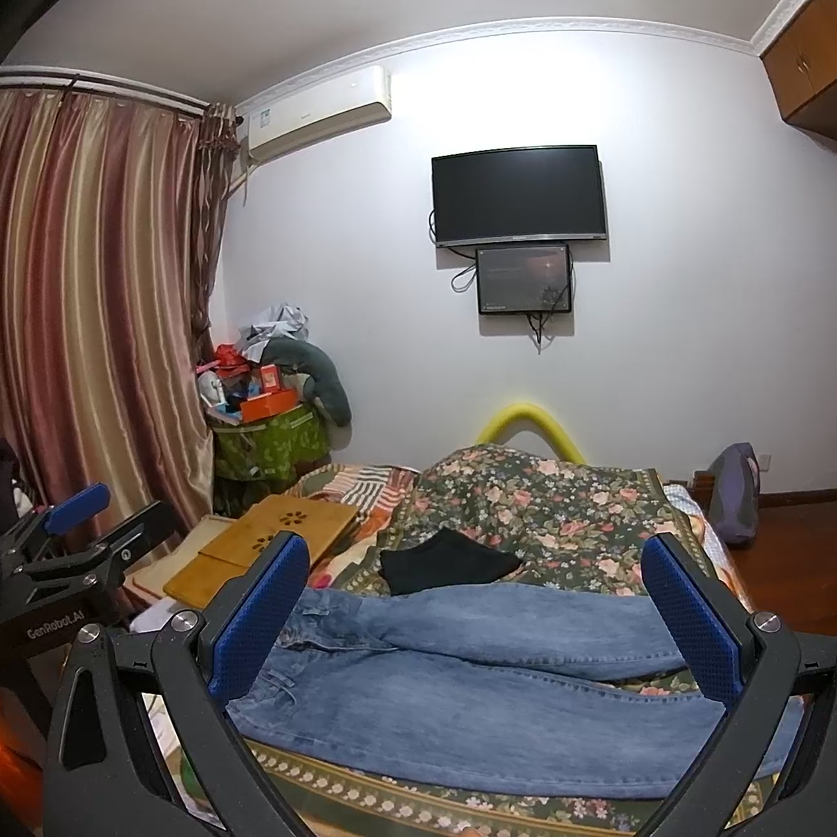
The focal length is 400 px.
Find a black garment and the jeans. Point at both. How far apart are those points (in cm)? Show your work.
Black garment: at (447, 559), depth ≈ 79.5 cm
Jeans: at (469, 687), depth ≈ 40.5 cm
Offset in the image plane ≈ 6.2 cm
Depth offset = 79.5 − 40.5 = 39.0 cm
Distance = √(offset in the image plane² + depth offset²) = √(6.2² + 39.0²) = 39.5 cm
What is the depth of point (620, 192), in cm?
142.8
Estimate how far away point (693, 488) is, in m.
1.136
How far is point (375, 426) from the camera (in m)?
2.001
